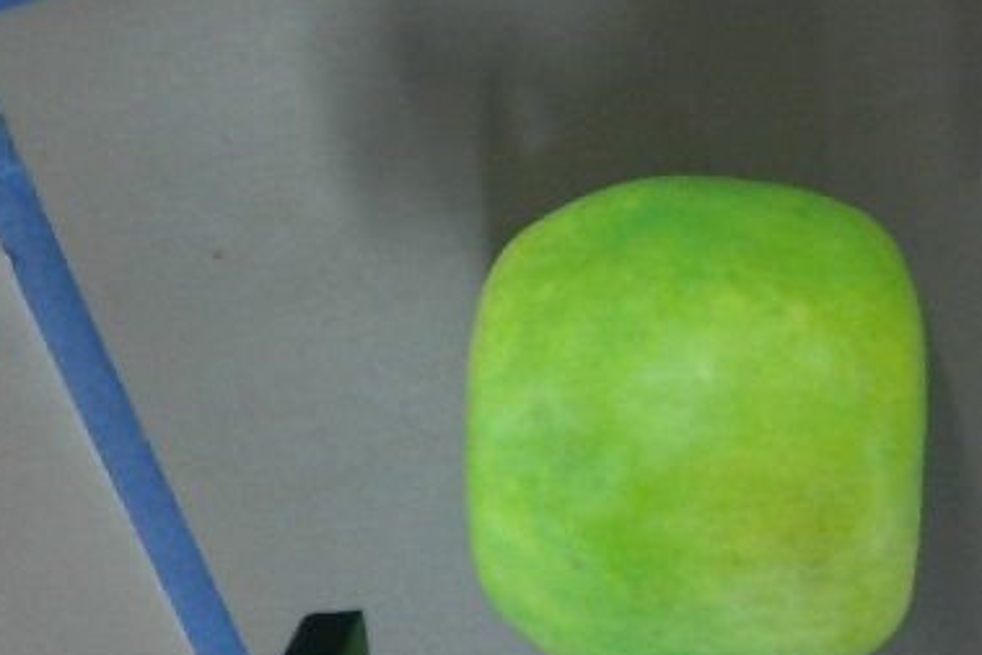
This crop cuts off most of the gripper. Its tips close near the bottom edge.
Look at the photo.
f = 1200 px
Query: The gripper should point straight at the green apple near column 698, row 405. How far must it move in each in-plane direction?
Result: 0.1 inches to the left and 1.1 inches up
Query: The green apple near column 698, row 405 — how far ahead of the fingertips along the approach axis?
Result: 0.3 inches
